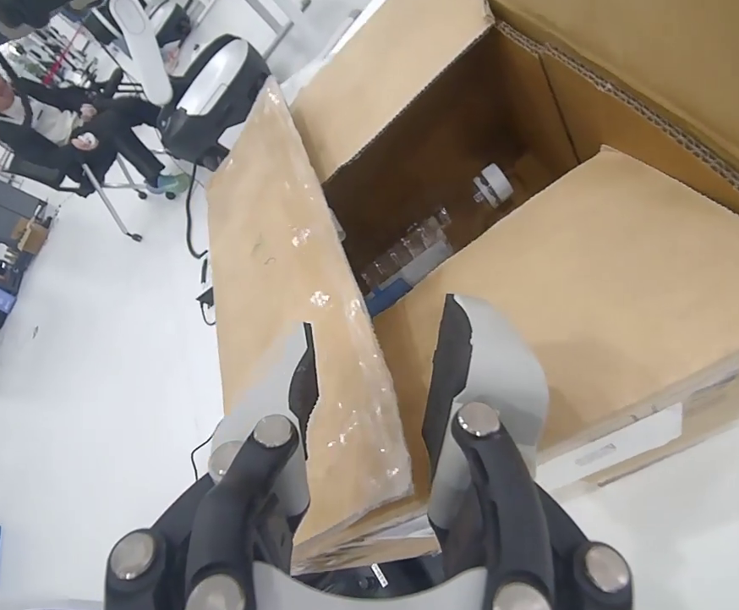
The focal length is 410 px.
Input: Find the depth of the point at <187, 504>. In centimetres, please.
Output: 7.3 centimetres.
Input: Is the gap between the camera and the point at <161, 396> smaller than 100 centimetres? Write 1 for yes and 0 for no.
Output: 0
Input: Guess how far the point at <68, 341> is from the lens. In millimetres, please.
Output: 2716 millimetres.
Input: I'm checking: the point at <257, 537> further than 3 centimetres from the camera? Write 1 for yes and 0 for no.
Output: 1
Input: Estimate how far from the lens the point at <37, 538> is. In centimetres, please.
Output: 195.4 centimetres.
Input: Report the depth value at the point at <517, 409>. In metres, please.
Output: 0.088 metres.
